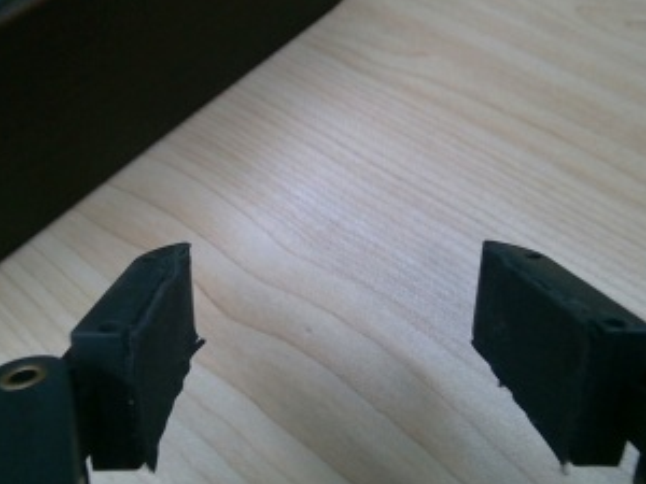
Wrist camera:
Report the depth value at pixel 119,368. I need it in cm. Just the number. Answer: 6.3
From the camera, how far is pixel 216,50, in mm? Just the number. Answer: 163
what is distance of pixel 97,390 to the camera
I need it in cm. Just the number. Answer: 6.4
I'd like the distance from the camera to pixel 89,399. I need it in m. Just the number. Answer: 0.064
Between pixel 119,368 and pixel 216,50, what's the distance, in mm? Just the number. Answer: 132
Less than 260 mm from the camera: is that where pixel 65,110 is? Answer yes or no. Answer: Yes
